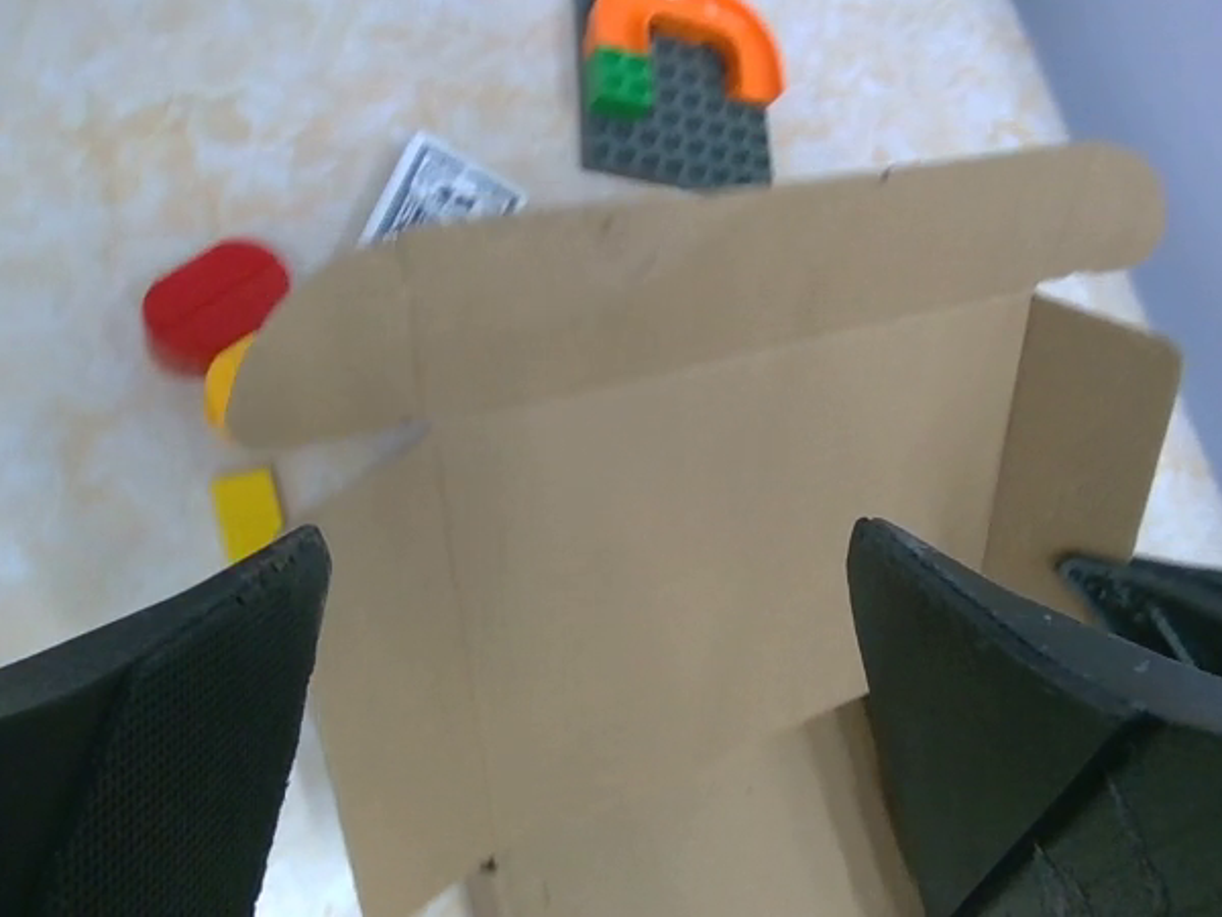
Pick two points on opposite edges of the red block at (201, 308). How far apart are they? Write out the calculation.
True size ≈ 6.5 cm
Edge pixels: (153, 350), (271, 250)
Apparent size = √((271 − 153)² + (350 − 250)²) = 155 px
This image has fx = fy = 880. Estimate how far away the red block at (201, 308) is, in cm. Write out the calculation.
Depth = focal length × true size ÷ apparent size = 880 × 6.5 ÷ 155 = 36.9 cm
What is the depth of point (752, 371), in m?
0.301
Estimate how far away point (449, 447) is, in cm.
26.4
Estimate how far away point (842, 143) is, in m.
0.595
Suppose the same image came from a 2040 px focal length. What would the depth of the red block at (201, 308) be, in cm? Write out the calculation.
Depth = focal length × true size ÷ apparent size = 2040 × 6.5 ÷ 155 = 85.5 cm
